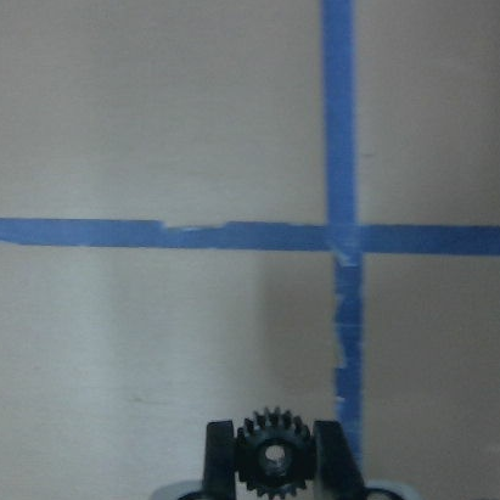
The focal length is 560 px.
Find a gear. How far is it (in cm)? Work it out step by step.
Pixel: (276, 458)
Opposite edges: (272, 412), (277, 495)
Size in pixels = sqrt((277 - 272)**2 + (495 - 412)**2) = 83 px
Real size ~ 2.1 cm
Distance = focal length * real size / size in pixels = 560 * 2.1 / 83 = 14.2 cm
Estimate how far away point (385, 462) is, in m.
0.21
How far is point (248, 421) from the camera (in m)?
0.16
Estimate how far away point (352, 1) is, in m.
0.18
